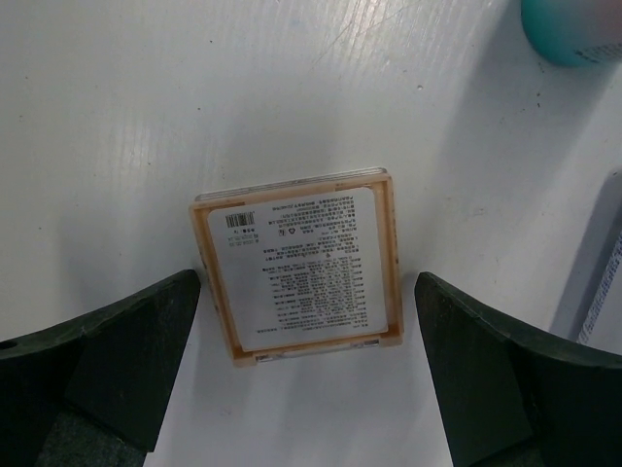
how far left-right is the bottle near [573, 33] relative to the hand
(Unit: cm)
Right 7.8 cm.

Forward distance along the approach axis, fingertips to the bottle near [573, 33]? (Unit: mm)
30 mm.

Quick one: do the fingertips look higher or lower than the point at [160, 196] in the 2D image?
Lower.

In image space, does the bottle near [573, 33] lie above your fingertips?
Yes.

